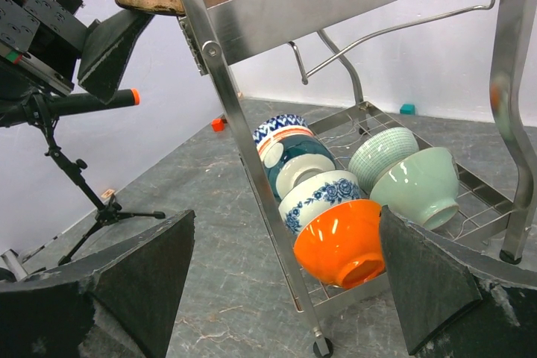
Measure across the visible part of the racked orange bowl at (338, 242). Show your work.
Real size ≈ 8.5 cm
Opposite edges: (336, 206), (341, 286)
Size in pixels = √((341 − 336)² + (286 − 206)²) = 80 px
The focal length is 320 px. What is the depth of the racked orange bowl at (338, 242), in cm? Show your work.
Depth = focal length × real size ÷ size in pixels = 320 × 8.5 ÷ 80 = 34.0 cm
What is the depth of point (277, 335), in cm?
40.3
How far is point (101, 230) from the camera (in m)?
0.674
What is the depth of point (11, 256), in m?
0.689
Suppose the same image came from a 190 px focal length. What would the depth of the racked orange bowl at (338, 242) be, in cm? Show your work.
Depth = focal length × real size ÷ size in pixels = 190 × 8.5 ÷ 80 = 20.2 cm
